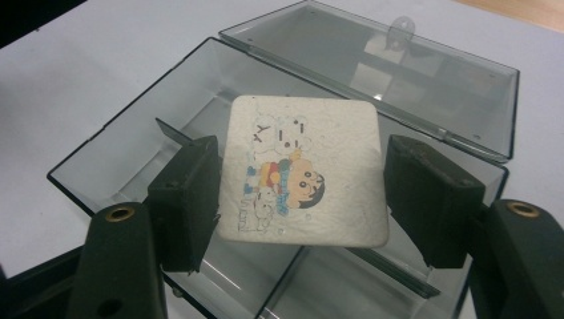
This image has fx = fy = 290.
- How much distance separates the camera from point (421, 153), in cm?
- I'd estimate 8.2 cm.
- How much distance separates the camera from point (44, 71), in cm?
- I'd estimate 24.6 cm.
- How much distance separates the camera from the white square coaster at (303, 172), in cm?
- I'd estimate 8.9 cm.
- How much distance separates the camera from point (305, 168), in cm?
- I'd estimate 9.0 cm.
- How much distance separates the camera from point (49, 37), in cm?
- I'd estimate 27.0 cm.
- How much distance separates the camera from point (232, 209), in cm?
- I'd estimate 8.5 cm.
